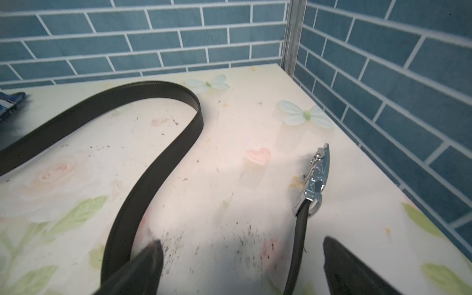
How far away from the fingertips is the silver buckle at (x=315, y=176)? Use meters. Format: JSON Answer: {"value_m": 0.137}
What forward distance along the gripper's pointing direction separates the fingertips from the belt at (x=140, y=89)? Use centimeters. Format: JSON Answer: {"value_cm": 30.9}
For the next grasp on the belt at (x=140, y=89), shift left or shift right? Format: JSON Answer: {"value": "left"}
